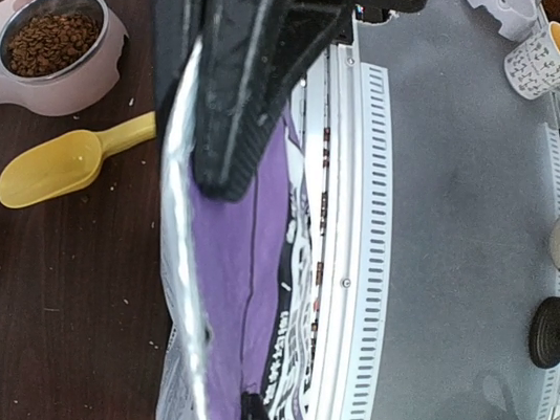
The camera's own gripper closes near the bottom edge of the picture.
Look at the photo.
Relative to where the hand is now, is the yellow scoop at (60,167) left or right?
Left
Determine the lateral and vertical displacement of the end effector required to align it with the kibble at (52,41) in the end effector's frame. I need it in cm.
Left: 20.4 centimetres, up: 14.3 centimetres
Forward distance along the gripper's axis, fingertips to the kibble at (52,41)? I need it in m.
About 0.307 metres
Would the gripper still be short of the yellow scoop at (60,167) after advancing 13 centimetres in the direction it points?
Yes
